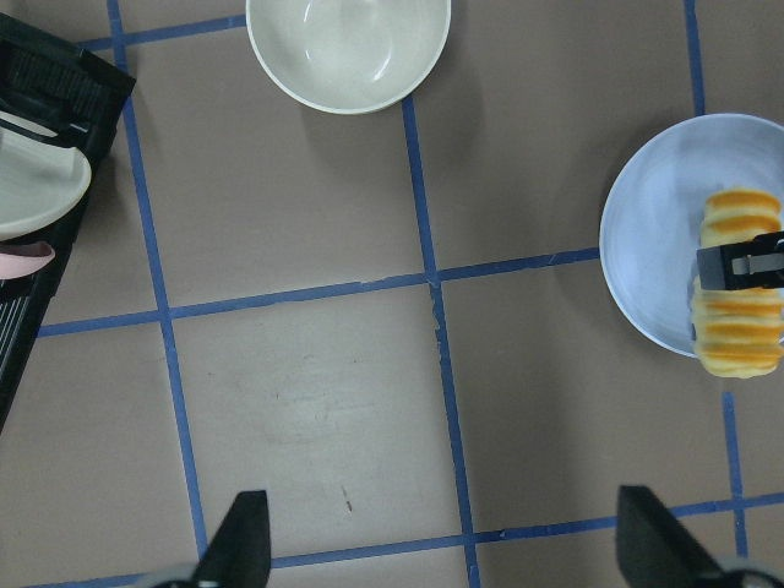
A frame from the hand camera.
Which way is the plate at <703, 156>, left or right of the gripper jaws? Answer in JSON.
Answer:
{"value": "right"}
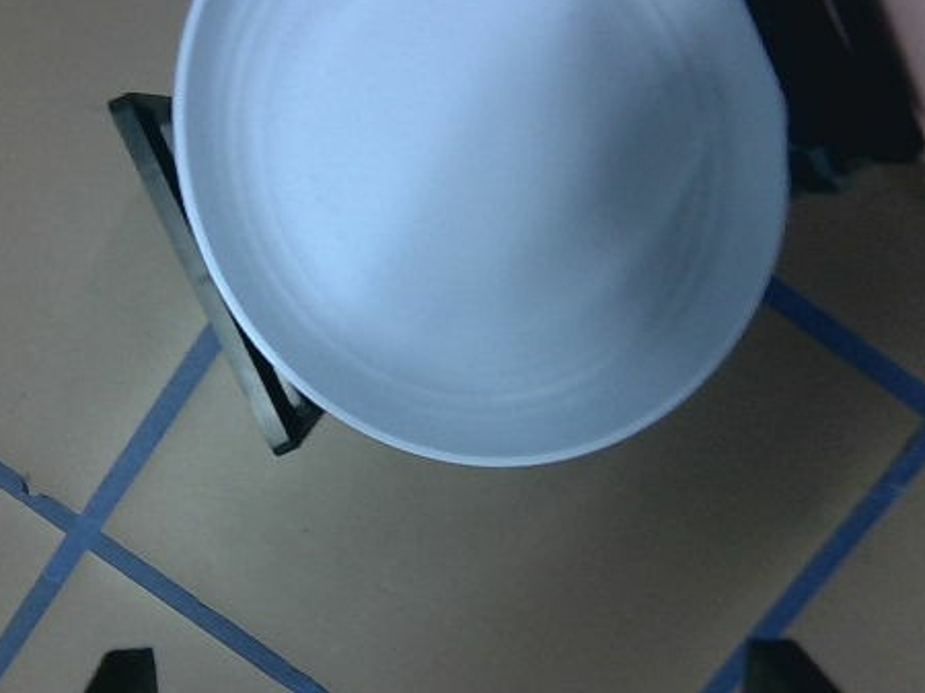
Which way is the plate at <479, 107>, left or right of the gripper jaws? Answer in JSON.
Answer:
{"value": "right"}
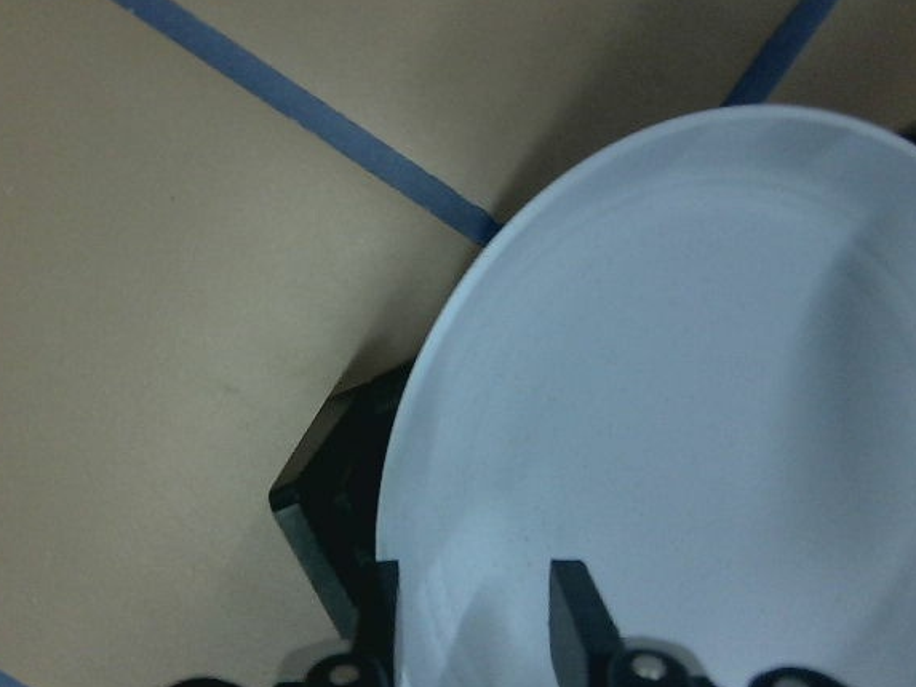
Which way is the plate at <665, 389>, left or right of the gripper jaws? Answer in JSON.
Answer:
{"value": "right"}
